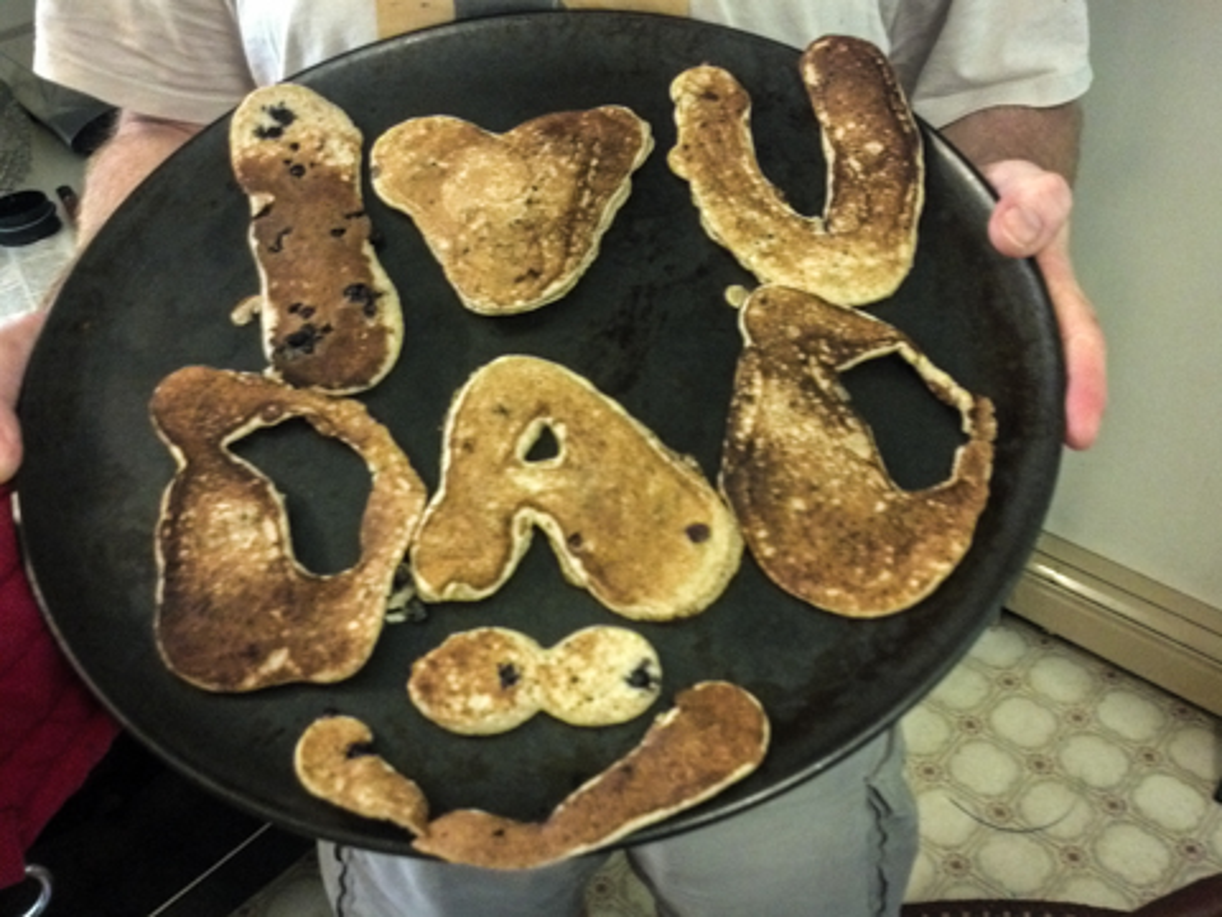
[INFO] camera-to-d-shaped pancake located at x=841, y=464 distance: 59cm
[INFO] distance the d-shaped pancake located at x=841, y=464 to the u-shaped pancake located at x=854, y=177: 12cm
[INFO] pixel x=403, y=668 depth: 57cm
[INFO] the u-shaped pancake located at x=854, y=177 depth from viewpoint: 65cm
